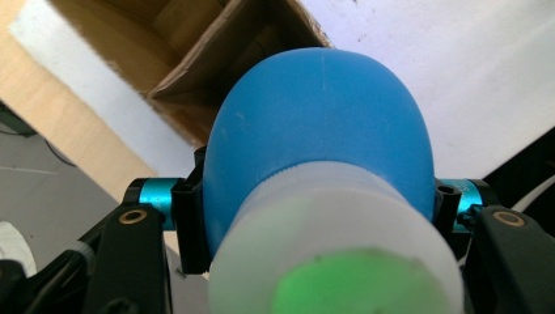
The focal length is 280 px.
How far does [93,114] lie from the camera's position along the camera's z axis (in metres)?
0.343

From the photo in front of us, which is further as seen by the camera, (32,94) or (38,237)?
(38,237)

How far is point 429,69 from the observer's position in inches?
11.76

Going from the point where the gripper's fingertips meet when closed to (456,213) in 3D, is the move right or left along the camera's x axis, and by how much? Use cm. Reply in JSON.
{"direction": "right", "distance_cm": 5.3}

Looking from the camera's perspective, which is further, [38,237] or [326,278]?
[38,237]

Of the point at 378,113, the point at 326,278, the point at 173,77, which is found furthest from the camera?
the point at 173,77

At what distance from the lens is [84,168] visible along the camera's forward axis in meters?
0.361

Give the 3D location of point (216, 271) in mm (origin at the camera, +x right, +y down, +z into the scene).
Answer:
(-13, 26, 63)

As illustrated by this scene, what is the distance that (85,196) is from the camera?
116.0 centimetres

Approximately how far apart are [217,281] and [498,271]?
2.71 inches

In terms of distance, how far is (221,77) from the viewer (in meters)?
0.306

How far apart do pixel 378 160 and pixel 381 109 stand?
18 mm

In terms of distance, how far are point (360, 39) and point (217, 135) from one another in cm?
25.2

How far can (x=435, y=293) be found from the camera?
5.7 centimetres

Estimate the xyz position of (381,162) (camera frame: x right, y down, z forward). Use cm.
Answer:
(3.2, 0.2, 8.7)

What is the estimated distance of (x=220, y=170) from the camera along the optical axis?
95 mm

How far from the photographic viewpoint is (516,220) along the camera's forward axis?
0.084 metres

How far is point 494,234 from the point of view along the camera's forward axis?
0.077 metres

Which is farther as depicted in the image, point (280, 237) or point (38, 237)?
point (38, 237)

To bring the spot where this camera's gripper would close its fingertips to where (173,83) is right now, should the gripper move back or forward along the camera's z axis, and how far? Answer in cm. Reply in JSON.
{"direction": "forward", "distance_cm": 5.1}

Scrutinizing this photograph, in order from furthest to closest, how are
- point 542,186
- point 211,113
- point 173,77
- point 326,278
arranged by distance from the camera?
point 542,186
point 211,113
point 173,77
point 326,278

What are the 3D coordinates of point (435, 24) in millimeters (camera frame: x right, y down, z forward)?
(164, -136, 289)

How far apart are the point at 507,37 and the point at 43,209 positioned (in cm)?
154.8

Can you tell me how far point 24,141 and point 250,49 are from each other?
4.165 ft

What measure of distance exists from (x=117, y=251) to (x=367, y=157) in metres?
0.073

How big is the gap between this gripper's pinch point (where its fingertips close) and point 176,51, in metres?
0.249

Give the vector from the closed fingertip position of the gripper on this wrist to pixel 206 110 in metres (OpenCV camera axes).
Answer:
(-0.066, -0.043, 0.113)
